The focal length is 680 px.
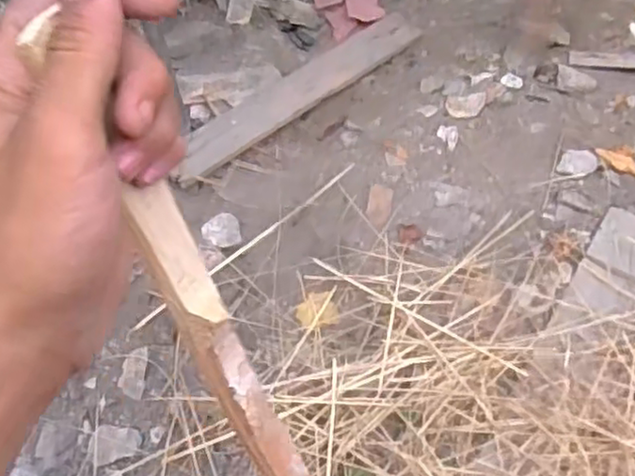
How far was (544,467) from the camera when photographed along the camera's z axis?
0.804 meters

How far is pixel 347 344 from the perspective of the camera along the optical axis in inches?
38.62

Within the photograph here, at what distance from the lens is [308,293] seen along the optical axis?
1.043 m

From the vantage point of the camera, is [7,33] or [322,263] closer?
[7,33]

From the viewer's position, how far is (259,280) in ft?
3.461

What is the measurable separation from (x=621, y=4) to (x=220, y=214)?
91.4 cm

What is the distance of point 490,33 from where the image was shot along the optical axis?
1322 mm

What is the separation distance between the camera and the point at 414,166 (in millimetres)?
1183

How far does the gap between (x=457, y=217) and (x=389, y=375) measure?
0.311 meters

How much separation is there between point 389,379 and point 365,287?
0.500 feet

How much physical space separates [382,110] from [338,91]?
0.293 feet

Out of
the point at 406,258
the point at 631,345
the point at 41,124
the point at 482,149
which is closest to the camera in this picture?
the point at 41,124

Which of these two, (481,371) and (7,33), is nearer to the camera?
(7,33)

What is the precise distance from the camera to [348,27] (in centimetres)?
135.9

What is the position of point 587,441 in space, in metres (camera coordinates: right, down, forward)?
(0.320, 0.241, 0.810)

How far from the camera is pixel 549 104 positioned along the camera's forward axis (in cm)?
123.1

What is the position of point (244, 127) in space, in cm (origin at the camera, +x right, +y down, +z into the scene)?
(-13.1, -19.7, 121.0)

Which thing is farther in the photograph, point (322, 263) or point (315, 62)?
point (315, 62)

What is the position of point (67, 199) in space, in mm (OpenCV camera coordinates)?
(-73, -11, 196)

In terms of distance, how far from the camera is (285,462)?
1.361 feet

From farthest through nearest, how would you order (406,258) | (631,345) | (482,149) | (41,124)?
(482,149), (406,258), (631,345), (41,124)

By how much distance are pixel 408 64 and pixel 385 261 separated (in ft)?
1.512

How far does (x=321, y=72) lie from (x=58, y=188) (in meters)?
1.117
